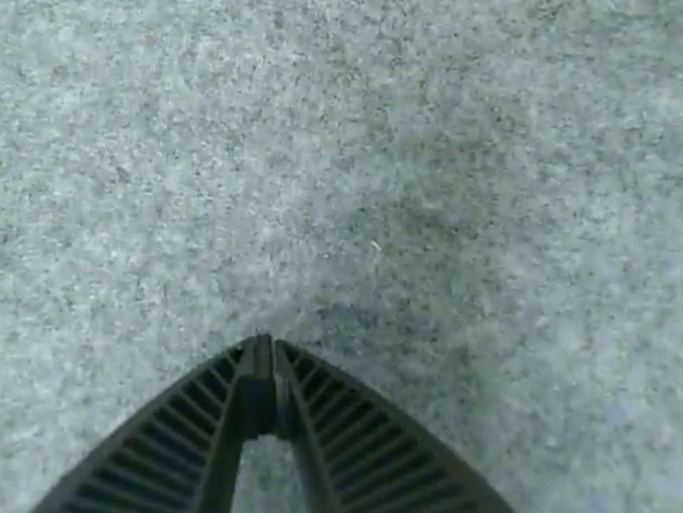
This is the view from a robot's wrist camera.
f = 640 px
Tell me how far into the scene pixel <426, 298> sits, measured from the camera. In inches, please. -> 5.1 in
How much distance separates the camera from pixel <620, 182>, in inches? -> 5.7 in
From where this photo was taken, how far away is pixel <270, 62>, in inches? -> 5.3 in
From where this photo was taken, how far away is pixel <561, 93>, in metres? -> 0.144 m
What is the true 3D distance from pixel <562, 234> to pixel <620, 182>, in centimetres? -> 1.9 cm
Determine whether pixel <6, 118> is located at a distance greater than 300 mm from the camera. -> no
